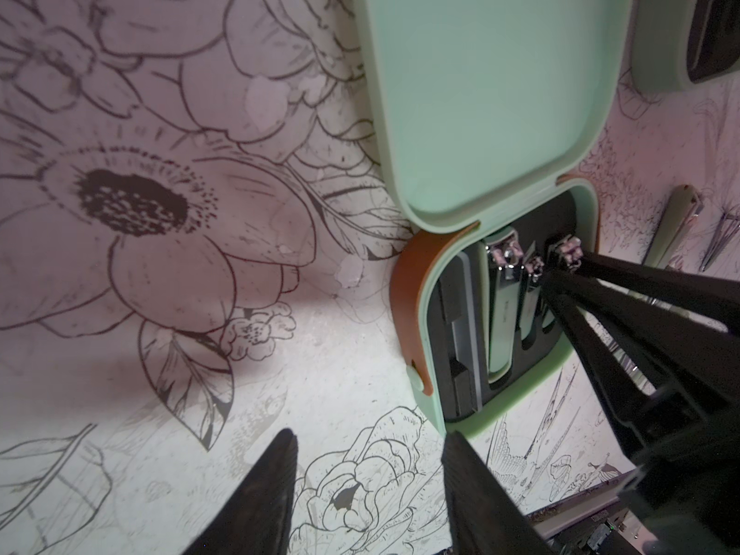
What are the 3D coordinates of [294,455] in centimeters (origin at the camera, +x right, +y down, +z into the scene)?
(-2.2, 4.9, 9.3)

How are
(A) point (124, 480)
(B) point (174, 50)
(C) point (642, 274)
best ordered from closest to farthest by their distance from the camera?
(B) point (174, 50)
(A) point (124, 480)
(C) point (642, 274)

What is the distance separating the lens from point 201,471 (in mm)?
115

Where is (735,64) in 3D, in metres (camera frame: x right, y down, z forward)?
(0.202, -0.110, 0.168)

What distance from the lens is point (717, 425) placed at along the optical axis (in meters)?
0.095

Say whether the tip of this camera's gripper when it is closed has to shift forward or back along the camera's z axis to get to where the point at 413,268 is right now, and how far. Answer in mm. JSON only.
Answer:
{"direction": "forward", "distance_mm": 20}

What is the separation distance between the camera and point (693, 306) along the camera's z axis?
12.0cm

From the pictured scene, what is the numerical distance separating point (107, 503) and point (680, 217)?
13.51 inches

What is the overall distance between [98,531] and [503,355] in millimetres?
173

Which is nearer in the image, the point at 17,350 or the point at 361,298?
the point at 17,350

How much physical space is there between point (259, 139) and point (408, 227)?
0.197 ft

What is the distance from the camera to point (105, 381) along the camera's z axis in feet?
0.298

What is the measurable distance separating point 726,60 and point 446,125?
0.631ft

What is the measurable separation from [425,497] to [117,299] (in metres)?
0.194

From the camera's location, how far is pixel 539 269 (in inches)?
5.76

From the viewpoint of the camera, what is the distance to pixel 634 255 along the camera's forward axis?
0.719 feet

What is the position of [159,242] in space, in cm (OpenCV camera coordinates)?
(-5.8, -0.9, 8.5)

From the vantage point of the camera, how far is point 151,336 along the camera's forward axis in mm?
92

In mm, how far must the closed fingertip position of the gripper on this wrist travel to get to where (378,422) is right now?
58

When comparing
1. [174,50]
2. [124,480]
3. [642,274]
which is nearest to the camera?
[174,50]

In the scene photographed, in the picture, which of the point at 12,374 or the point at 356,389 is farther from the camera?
the point at 356,389

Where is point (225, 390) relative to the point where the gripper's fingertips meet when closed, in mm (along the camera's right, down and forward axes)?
(-51, -13, 13)

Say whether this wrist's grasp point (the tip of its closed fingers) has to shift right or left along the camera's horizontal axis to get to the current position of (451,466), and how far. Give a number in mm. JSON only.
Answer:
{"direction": "right", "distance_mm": 22}

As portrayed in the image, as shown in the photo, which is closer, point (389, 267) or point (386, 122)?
point (386, 122)

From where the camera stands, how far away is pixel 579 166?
15.6 centimetres

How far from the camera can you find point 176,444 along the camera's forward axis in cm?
10.7

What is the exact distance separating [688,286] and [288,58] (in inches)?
6.42
